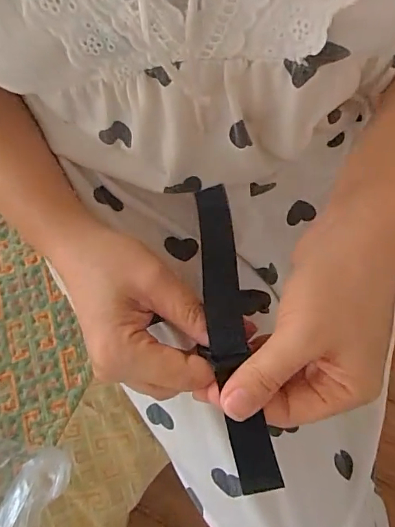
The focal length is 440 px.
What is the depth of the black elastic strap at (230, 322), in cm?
23.2
